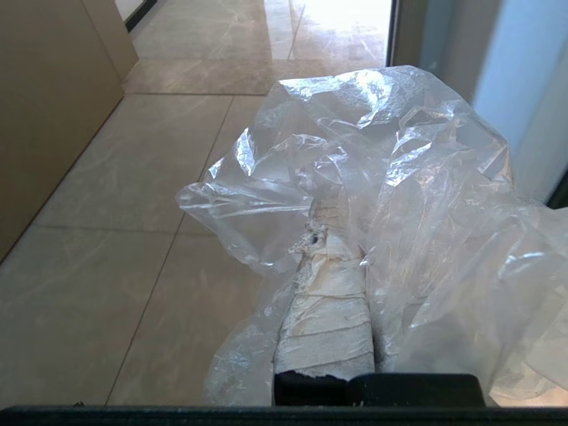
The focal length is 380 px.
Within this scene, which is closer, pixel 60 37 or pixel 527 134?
pixel 527 134

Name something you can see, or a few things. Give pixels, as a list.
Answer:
- trash bag [416,196]

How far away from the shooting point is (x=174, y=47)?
169.0 cm

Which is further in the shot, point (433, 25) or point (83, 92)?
point (83, 92)

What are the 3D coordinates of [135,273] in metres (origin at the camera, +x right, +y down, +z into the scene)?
(-0.349, 0.144, 0.945)

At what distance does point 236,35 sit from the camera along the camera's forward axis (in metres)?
1.717

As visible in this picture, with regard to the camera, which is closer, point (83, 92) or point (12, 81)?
point (12, 81)

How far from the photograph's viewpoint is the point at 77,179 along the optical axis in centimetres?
119.0

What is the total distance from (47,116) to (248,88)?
0.629m

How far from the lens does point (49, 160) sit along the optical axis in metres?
1.140

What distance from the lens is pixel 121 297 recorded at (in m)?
0.905

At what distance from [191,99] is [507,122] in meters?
1.084

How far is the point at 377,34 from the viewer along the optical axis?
160.9cm

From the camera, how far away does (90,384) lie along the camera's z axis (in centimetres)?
78.4

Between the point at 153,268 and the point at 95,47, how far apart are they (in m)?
0.819

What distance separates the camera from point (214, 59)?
5.212 feet

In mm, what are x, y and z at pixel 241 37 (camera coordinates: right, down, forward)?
(-183, -763, 1697)

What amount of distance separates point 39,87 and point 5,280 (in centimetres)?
51.3
